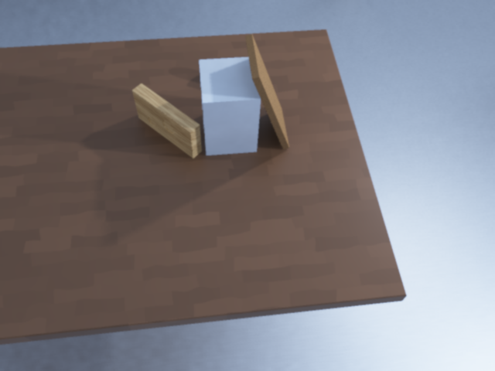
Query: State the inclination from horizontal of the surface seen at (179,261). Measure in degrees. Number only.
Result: 0
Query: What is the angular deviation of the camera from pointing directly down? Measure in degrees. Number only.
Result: 32
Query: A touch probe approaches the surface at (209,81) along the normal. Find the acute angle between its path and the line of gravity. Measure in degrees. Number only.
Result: 0
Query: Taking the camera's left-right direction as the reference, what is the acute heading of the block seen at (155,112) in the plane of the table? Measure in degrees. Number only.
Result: 40
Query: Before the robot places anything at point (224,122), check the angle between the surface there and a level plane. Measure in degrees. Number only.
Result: 90
